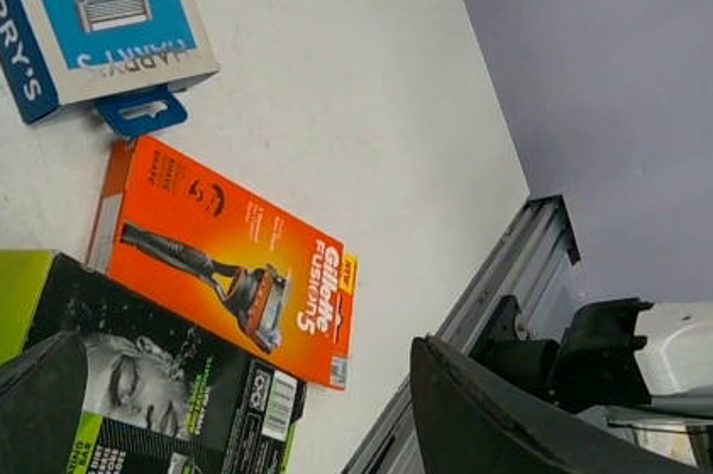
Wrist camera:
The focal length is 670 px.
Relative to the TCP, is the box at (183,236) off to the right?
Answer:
no
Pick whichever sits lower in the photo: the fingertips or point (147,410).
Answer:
point (147,410)
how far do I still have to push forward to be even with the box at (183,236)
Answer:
157 mm
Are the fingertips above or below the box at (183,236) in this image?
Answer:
below
